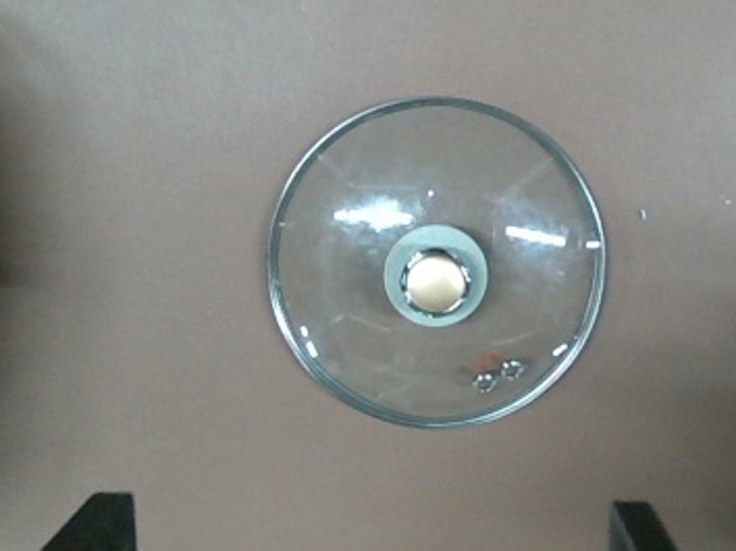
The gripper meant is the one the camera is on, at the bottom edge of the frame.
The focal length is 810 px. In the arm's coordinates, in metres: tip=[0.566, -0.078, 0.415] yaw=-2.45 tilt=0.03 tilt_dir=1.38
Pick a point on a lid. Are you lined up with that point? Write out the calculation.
Lid: at (439, 250)
Where the gripper would land: (422, 276)
Error right in the picture ≈ 0.012 m
Error up in the picture ≈ 0.016 m
Picture right, in the arm's axes = (cos(yaw), sin(yaw)) = (cos(-2.45), sin(-2.45)) = (-0.770, -0.638)
Picture up, in the arm's axes = (-sin(yaw), cos(yaw)) = (0.638, -0.770)
Move = error right × picture right + error up × picture up = 0.012 × (-0.770, -0.638) + 0.016 × (0.638, -0.770) = (0.001, -0.020) m
Goal = tip + move = (0.566, -0.078) + (0.001, -0.020) = (0.567, -0.098) m
Length of the move = √(0.001² + (-0.020)²) = 0.02002 m
Lined up (within 0.02 m)? 0.02002 ≥ 0.02, so no
